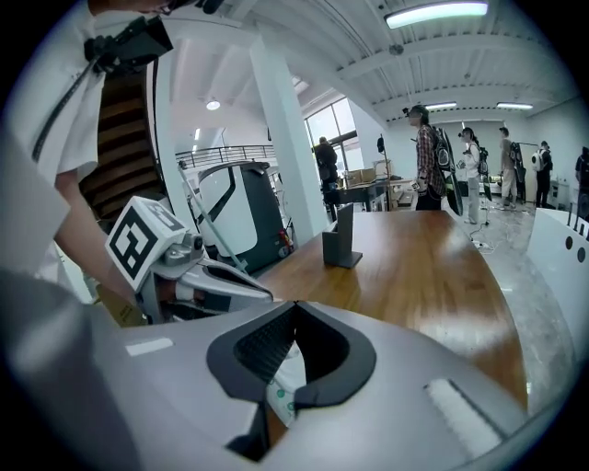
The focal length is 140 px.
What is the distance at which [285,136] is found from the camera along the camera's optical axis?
944 mm

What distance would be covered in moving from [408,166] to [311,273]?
5876 mm

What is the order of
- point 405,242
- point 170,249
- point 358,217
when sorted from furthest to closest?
point 358,217, point 405,242, point 170,249

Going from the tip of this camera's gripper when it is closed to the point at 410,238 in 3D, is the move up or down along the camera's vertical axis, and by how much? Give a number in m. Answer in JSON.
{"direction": "up", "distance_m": 0.037}

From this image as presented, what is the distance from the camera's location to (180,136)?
4160 millimetres

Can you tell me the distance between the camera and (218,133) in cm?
521.5

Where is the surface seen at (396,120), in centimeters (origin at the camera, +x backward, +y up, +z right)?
(-342.1, 397.5, 351.8)

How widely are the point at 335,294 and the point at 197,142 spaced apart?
7818mm

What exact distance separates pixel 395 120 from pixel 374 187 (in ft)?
16.022

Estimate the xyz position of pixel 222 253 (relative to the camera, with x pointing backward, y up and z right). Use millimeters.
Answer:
(-1258, -188, -716)

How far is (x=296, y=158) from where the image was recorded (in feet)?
3.177

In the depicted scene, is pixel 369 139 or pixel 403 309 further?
pixel 369 139

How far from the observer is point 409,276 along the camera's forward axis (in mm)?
259

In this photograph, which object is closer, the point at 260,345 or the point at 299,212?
the point at 260,345

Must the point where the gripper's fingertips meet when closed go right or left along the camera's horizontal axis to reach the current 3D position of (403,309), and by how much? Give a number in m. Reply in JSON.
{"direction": "right", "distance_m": 0.200}

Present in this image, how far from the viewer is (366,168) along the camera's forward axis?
5058mm

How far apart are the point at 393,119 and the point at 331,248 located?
20.152 ft

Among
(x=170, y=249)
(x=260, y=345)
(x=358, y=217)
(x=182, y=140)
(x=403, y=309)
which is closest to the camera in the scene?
(x=260, y=345)

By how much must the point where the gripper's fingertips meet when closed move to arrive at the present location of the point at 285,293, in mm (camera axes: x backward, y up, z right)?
(-215, -92, -17)

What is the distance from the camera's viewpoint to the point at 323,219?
1.225 meters

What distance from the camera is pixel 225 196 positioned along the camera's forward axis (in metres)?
1.096

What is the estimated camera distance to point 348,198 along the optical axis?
1376 millimetres

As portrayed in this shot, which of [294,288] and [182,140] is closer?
[294,288]

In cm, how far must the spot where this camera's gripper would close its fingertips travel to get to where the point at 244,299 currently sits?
5.8

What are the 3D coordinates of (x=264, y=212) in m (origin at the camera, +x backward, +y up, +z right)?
(-1.303, 0.212, -0.298)

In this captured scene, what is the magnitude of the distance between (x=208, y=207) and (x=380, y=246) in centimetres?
126.9

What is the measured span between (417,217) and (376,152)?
5.648 m
